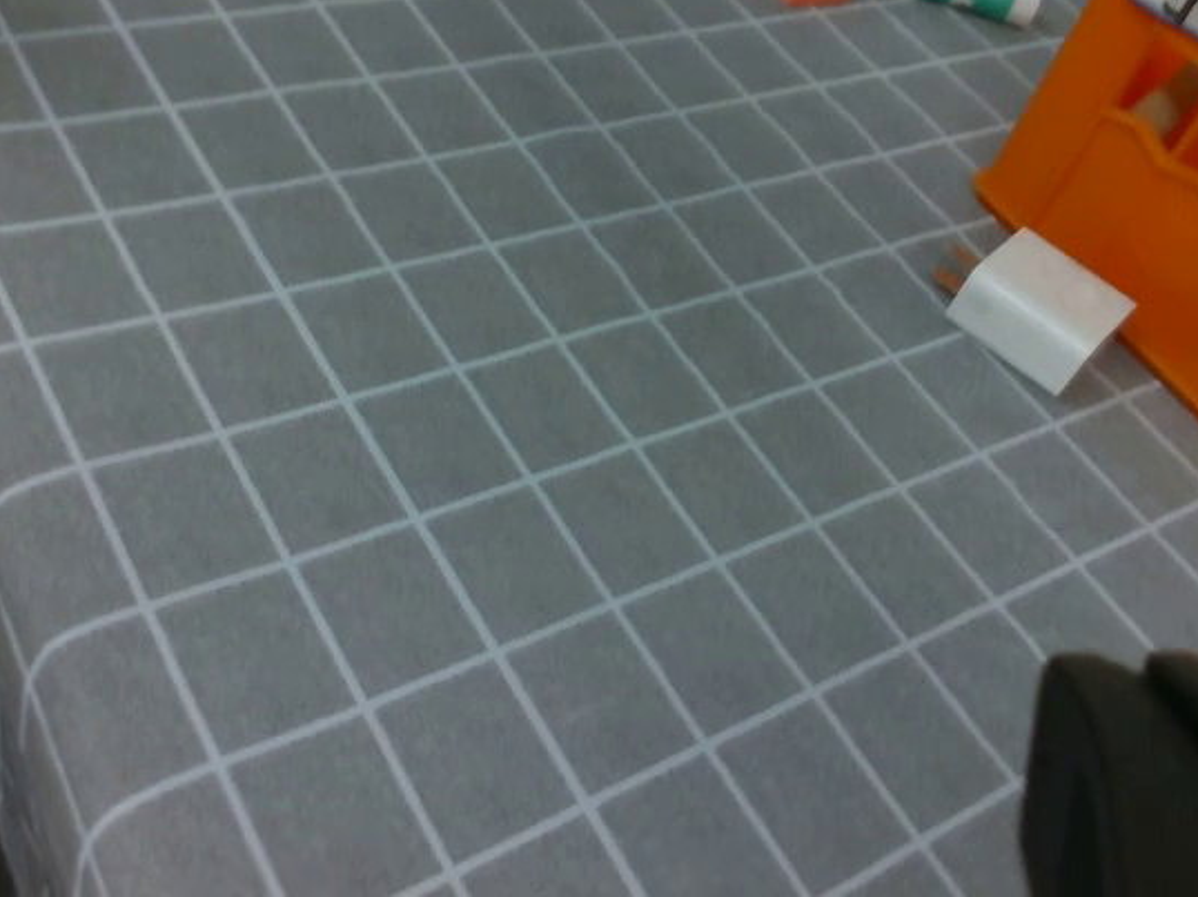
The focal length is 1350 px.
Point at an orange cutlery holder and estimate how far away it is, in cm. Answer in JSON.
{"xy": [1138, 205], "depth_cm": 51.6}
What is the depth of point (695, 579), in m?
0.41
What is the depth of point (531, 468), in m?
0.42
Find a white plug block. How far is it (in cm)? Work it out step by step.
Position in the image: (1029, 301)
Edges: (979, 264), (1095, 350)
Size in the image = sqrt((1095 - 979)^2 + (350 - 264)^2) = 144 px
Real size ≈ 5.2 cm
Distance = focal length * real size / size in the image = 1350 * 5.2 / 144 = 48.8 cm
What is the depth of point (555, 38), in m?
0.58
